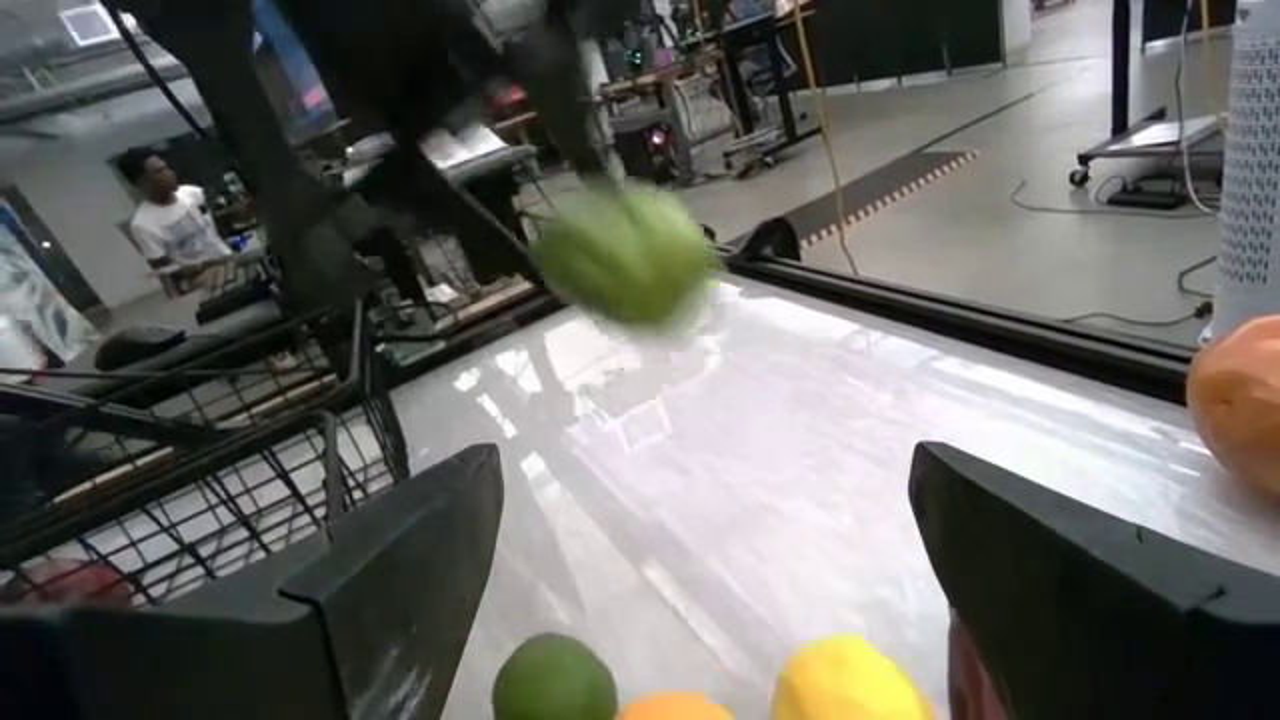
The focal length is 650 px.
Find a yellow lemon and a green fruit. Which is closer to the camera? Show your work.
Yellow lemon: at (843, 683), depth: about 19.8 cm
Green fruit: at (553, 687), depth: about 23.4 cm
Depths: 19.8 < 23.4
Closer: yellow lemon
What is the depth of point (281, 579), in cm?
6.2
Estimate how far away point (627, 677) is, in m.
0.28
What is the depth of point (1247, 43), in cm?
117.0
